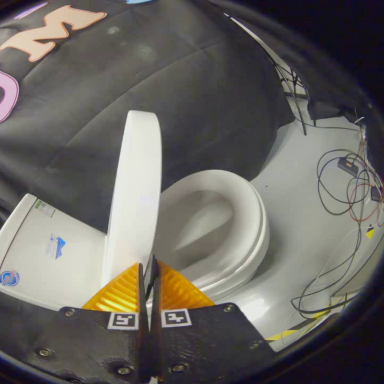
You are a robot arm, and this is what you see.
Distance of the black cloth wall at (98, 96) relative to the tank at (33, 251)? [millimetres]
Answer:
542 millimetres.
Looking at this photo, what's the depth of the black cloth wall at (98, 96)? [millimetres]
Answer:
408 millimetres.
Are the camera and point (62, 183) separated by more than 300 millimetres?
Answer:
Yes.
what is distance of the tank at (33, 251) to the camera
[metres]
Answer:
0.262 metres.
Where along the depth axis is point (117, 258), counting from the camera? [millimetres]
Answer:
119 millimetres.
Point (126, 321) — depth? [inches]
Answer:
2.2 inches.
